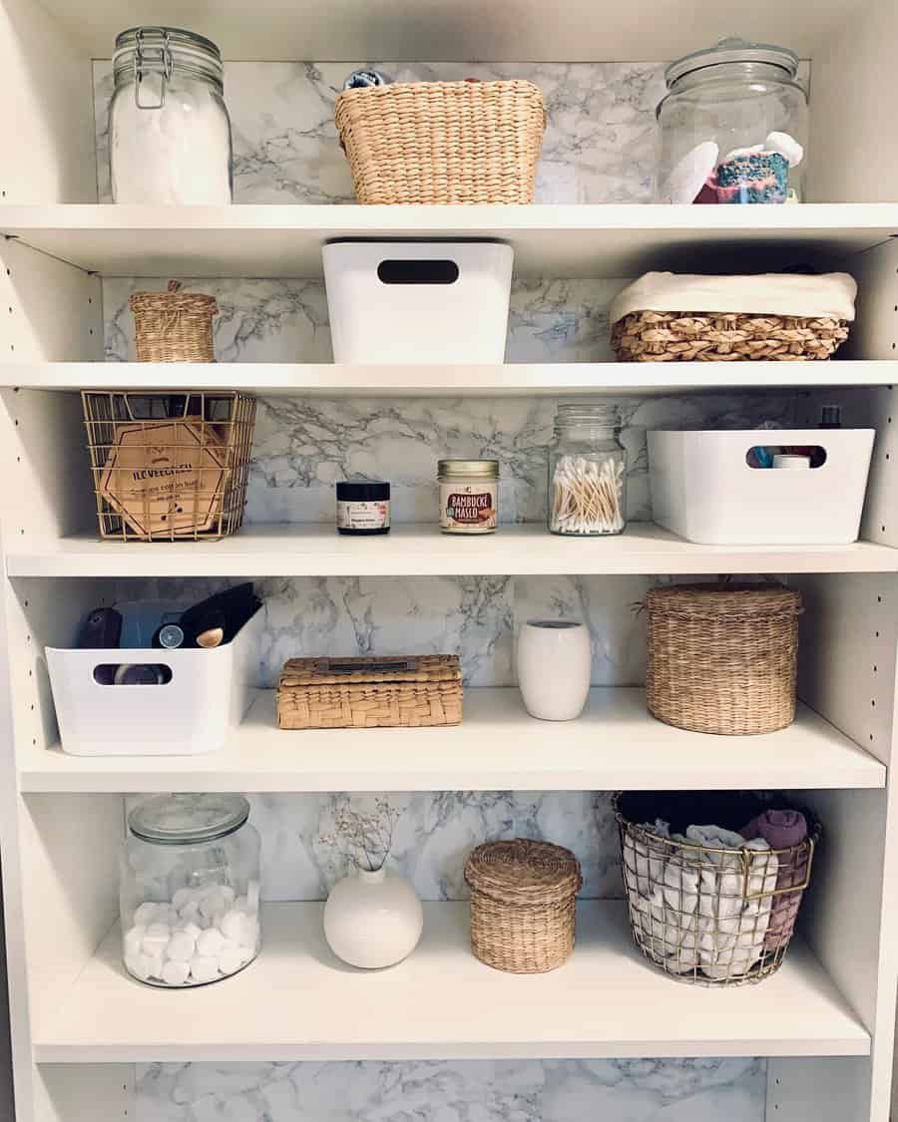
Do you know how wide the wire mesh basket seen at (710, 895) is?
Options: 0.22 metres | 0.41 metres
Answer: 0.22 metres
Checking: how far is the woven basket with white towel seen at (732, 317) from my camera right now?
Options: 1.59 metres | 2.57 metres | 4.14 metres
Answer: 1.59 metres
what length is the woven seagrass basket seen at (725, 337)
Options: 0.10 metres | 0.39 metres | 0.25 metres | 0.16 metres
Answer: 0.25 metres
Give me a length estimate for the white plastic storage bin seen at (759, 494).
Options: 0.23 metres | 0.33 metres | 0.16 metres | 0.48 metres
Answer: 0.23 metres
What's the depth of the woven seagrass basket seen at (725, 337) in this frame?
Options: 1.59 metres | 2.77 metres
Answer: 1.59 metres
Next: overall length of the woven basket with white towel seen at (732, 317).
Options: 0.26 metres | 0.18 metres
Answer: 0.26 metres
